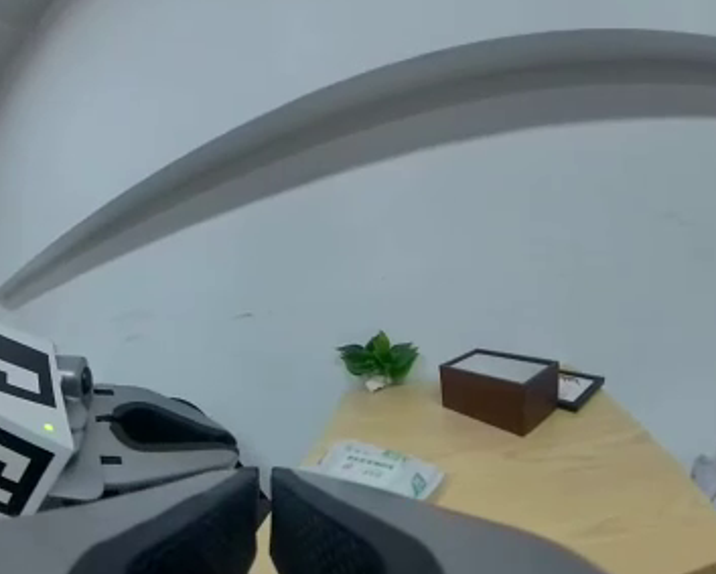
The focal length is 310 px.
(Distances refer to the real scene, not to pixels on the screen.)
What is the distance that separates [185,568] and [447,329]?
2.720ft

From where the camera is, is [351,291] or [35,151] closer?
[351,291]

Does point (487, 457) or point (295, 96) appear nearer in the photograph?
point (487, 457)

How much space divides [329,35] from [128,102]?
2.400 feet

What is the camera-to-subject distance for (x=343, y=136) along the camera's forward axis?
2.743 ft

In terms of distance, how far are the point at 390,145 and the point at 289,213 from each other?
34.2 cm

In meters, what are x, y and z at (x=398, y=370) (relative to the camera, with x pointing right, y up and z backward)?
(0.114, -0.220, -0.827)

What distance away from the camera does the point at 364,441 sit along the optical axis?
58.0 centimetres

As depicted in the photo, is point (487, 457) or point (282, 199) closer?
point (487, 457)

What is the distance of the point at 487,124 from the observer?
765 mm

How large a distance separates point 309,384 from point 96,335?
3.813 ft

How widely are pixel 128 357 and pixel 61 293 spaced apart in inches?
26.84

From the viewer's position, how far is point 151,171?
799 millimetres

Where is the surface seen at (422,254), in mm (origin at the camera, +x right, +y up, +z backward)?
(170, 84, -827)

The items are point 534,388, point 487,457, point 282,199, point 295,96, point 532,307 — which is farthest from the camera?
point 282,199

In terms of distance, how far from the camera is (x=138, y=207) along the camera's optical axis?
0.994m

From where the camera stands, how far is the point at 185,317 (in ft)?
3.293

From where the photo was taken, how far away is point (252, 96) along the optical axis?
71.0 cm

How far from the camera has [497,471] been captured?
435mm

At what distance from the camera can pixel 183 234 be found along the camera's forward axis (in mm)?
972

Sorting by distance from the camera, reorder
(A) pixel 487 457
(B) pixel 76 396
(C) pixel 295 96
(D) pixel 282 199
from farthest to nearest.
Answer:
(D) pixel 282 199, (C) pixel 295 96, (A) pixel 487 457, (B) pixel 76 396

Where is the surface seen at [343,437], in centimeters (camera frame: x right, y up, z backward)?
(-1.8, -31.3, -60.6)

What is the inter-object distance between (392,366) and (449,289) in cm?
24.9
